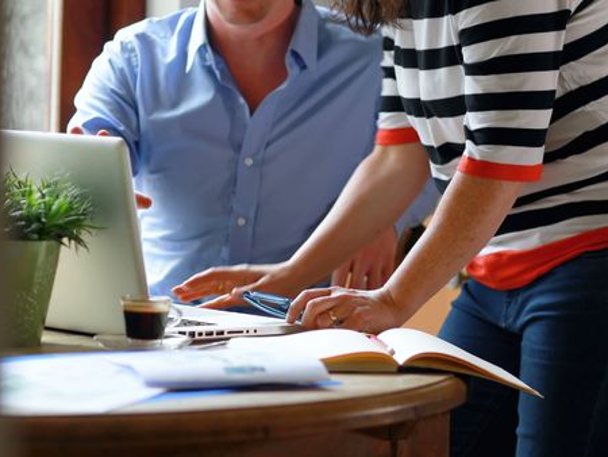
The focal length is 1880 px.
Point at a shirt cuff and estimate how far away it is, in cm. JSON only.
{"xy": [500, 171], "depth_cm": 231.8}
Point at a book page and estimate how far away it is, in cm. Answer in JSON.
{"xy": [323, 346], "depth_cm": 212.9}
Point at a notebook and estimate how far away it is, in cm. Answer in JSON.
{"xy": [108, 244], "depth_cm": 234.6}
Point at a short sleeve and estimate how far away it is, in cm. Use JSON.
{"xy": [392, 103], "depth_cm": 271.7}
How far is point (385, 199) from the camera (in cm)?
273.6
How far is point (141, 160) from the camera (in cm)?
329.7
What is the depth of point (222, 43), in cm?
328.7
